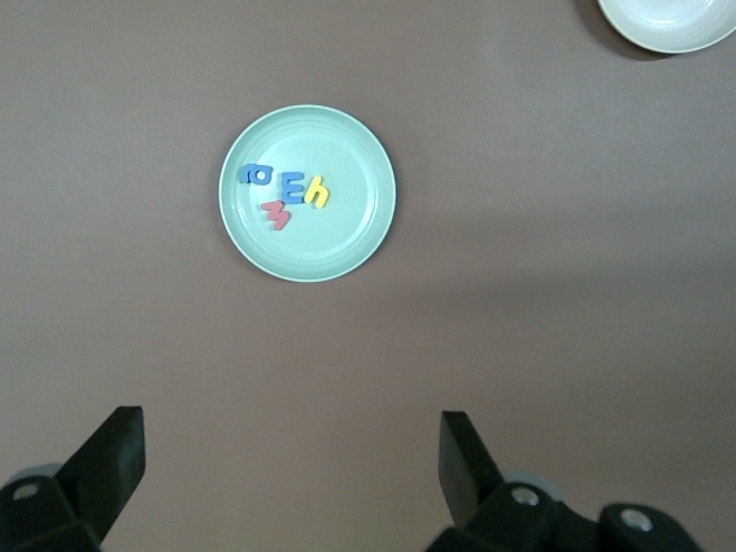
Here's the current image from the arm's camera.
So how far away from us is the blue plate in this picture (meters)? Just the number.
=> 0.591
How wide should I open the fingers to get around the blue plate (meters)? Just the number.
=> 0.200
